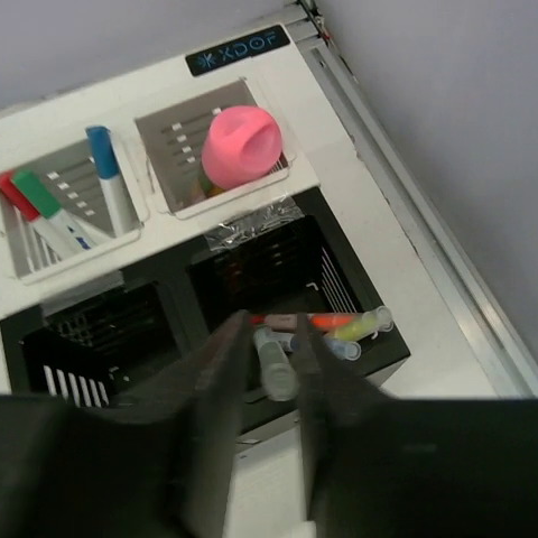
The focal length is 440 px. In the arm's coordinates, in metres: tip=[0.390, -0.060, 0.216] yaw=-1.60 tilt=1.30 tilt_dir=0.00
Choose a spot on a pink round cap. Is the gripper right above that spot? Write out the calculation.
Pink round cap: at (241, 147)
Where the gripper would land: (301, 402)
Error right in the picture ≈ -0.023 m
Error up in the picture ≈ 0.109 m
Picture right, in the arm's axes = (cos(yaw), sin(yaw)) = (cos(-1.60), sin(-1.60)) = (-0.029, -1.000)
Picture up, in the arm's axes = (-sin(yaw), cos(yaw)) = (1.000, -0.029)
Move = error right × picture right + error up × picture up = -0.023 × (-0.029, -1.000) + 0.109 × (1.000, -0.029) = (0.110, 0.020) m
Target = tip + move = (0.390, -0.060) + (0.110, 0.020) = (0.500, -0.040) m
Length of the move = √(0.110² + 0.020²) = 0.112 m
Lined up (within 0.02 m)? 0.112 ≥ 0.02, so no
